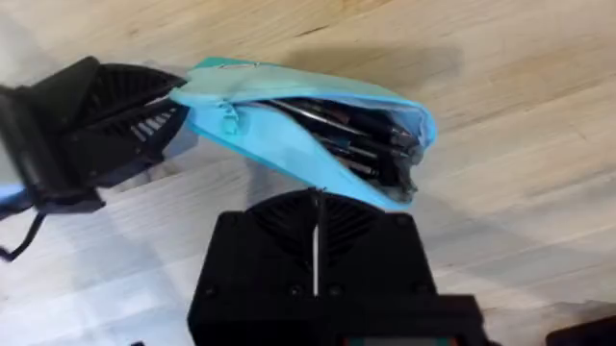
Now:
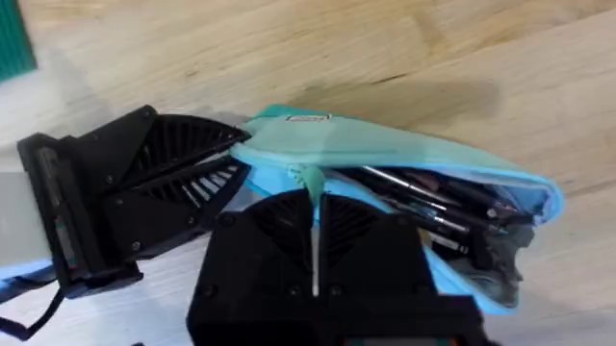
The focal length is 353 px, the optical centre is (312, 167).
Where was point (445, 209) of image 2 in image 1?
[355, 138]
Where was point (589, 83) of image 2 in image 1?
[476, 30]
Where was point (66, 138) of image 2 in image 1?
[21, 89]
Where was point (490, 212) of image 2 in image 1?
[393, 140]
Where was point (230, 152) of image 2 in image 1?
[169, 96]
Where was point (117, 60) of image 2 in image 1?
[62, 19]
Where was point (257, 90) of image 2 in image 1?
[195, 45]
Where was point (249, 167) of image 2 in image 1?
[188, 108]
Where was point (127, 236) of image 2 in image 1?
[85, 166]
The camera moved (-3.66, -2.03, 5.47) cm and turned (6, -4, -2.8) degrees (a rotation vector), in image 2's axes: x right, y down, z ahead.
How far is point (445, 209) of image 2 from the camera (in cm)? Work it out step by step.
Same point in image 1: (355, 138)
Lens distortion: small
Without the rotation = (355, 138) rotated by (-6, 4, 2.8) degrees = (381, 178)
Disparity in x = 381 - 445 = -64 px
Pixels from centre = 381 - 312 = 69 px
Depth = (focal length * move right - pixels from centre * move ahead) / disparity = (353 * (-3.66) - 69 * 5.47) / (-64) = (-1291.98 - 377.43) / (-64) = -1669.41 / (-64) = 26.1 cm
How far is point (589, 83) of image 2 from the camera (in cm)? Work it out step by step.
Same point in image 1: (476, 30)
Lens distortion: small
Without the rotation = (476, 30) rotated by (-6, 4, 2.8) degrees = (507, 76)
Disparity in x = 507 - 589 = -82 px
Pixels from centre = 507 - 312 = 195 px
Depth = (focal length * move right - pixels from centre * move ahead) / disparity = (353 * (-3.66) - 195 * 5.47) / (-82) = (-1291.98 - 1066.65) / (-82) = -2358.63 / (-82) = 28.8 cm
